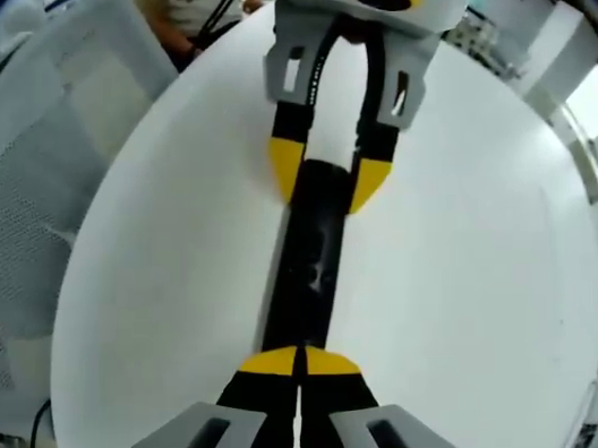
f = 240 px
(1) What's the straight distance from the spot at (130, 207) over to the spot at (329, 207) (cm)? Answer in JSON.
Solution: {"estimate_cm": 15.2}
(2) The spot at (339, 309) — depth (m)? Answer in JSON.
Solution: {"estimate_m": 0.151}
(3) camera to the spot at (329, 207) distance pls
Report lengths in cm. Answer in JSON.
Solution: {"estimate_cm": 15.9}
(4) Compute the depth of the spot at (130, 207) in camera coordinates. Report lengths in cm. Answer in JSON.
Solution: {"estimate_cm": 15.5}
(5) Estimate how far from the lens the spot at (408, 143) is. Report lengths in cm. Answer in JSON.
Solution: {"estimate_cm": 21.8}
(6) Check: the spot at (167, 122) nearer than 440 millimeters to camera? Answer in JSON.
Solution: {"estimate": true}
